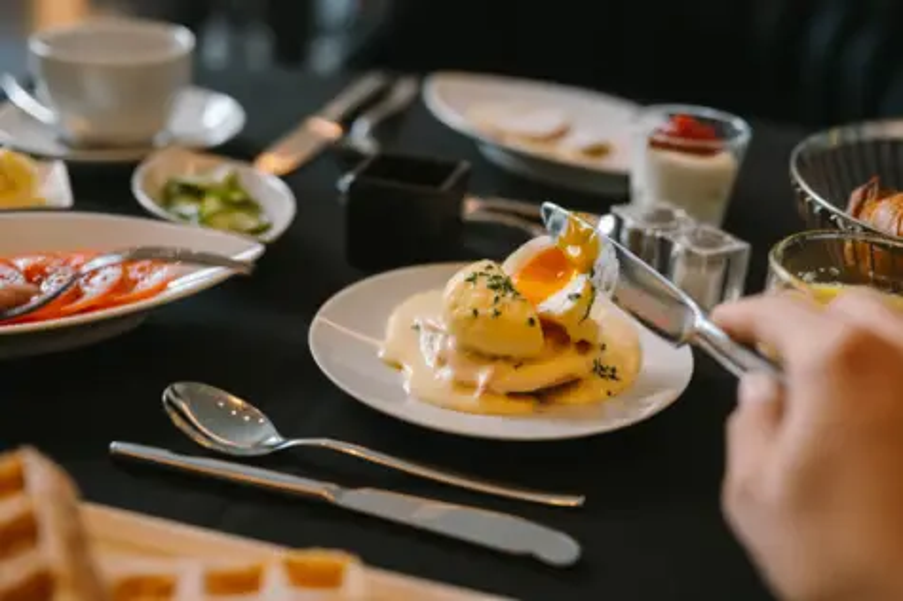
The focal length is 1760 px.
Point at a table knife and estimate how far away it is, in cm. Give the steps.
Location: (381, 506)
Opposite edges: (111, 445), (578, 548)
Size in the image = sqrt((578 - 111)**2 + (548 - 445)**2) = 478 px
True size ~ 19.8 cm
Depth = focal length * true size / size in the image = 1760 * 19.8 / 478 = 72.9 cm
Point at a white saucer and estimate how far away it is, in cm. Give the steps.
Location: (386, 394)
Opposite edges: (310, 333), (672, 402)
Size in the image = sqrt((672 - 310)**2 + (402 - 333)**2) = 369 px
True size ~ 17.2 cm
Depth = focal length * true size / size in the image = 1760 * 17.2 / 369 = 82.0 cm
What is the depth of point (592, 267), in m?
0.834
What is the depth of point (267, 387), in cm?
82.1
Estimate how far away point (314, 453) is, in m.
0.775
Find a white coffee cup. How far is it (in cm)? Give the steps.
Location: (113, 78)
Opposite edges: (37, 82), (191, 73)
Size in the image = sqrt((191 - 37)**2 + (82 - 73)**2) = 154 px
True size ~ 9.3 cm
Depth = focal length * true size / size in the image = 1760 * 9.3 / 154 = 106.3 cm
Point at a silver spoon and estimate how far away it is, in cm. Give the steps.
Location: (263, 436)
Opposite edges: (164, 406), (578, 504)
Size in the image = sqrt((578 - 164)**2 + (504 - 406)**2) = 425 px
True size ~ 19.0 cm
Depth = focal length * true size / size in the image = 1760 * 19.0 / 425 = 78.7 cm
